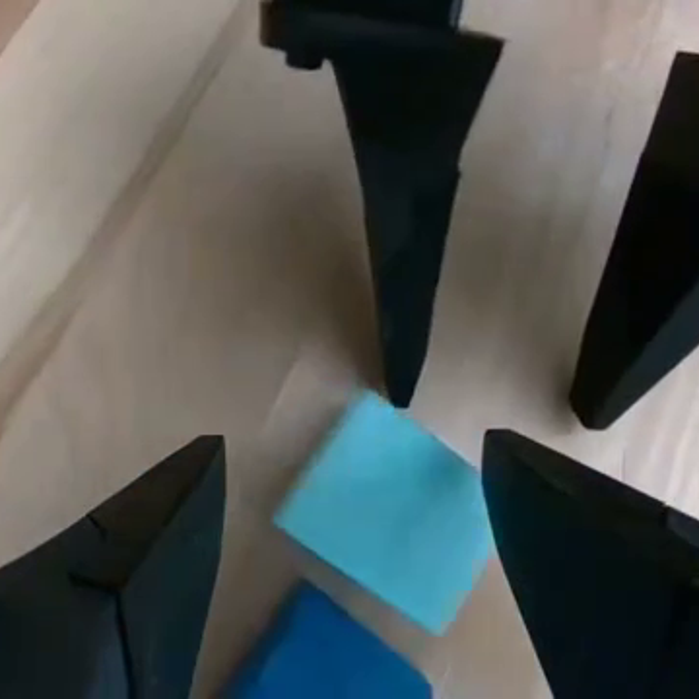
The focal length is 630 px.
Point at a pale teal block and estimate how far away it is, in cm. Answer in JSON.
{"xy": [383, 511], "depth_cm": 11.7}
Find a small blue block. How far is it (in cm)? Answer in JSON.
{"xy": [321, 659], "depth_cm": 10.7}
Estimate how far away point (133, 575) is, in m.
0.07
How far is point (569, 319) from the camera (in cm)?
14.4
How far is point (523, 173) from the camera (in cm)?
15.2
